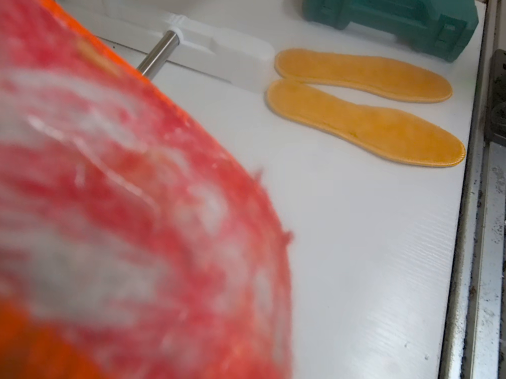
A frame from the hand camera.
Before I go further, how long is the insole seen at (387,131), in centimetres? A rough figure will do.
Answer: 24
